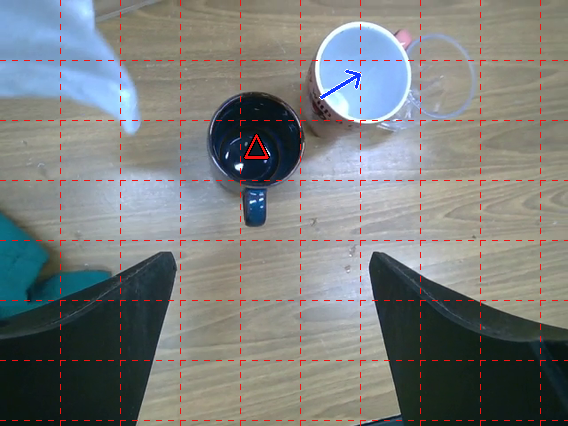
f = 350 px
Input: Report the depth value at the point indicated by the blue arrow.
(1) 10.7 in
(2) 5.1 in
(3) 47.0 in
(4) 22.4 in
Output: (1) 10.7 in
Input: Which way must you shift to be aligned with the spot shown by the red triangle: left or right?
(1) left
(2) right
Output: (1) left
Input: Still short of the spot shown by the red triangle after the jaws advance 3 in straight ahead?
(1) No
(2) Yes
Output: (2) Yes
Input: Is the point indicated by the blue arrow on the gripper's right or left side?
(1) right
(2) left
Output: (1) right
